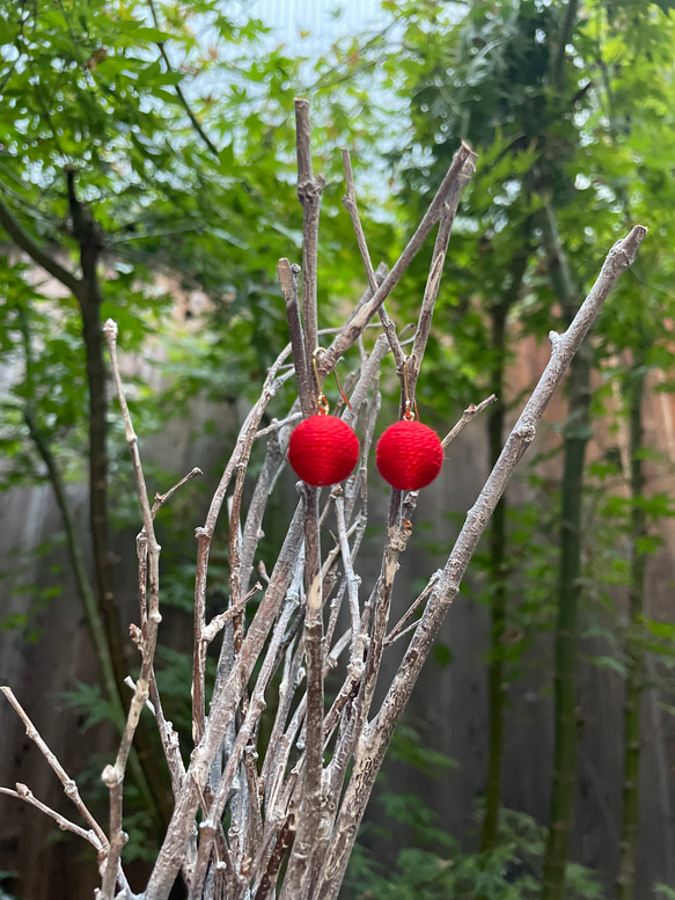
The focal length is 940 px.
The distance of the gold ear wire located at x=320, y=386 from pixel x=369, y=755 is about 0.12 m.
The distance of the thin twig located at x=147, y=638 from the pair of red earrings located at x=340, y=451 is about 0.08 m.
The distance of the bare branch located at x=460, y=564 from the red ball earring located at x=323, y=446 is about 0.07 m.
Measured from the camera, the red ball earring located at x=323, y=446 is 0.26 m away.
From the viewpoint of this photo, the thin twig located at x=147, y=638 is 0.26 m away.
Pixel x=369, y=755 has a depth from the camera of 0.30 m.
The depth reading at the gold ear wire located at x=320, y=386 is 0.28 m.
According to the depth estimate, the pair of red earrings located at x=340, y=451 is 0.26 m from the camera.
